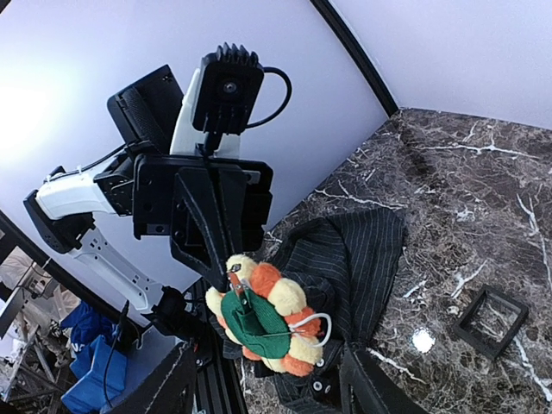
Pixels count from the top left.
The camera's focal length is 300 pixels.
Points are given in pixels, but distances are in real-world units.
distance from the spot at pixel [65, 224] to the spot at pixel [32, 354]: 367.6 centimetres.
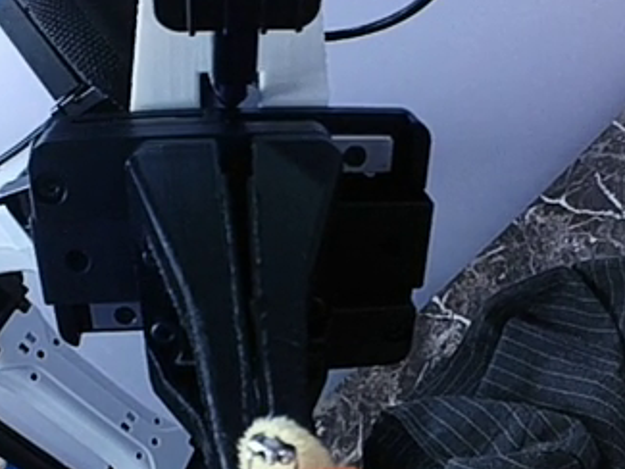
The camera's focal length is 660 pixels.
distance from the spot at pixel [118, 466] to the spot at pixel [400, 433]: 24.9 centimetres.
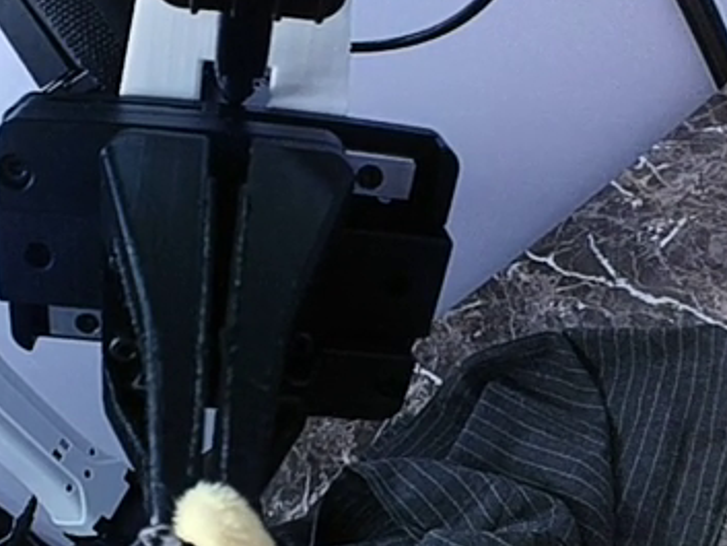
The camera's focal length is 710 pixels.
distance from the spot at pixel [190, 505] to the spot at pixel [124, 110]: 8.9 centimetres.
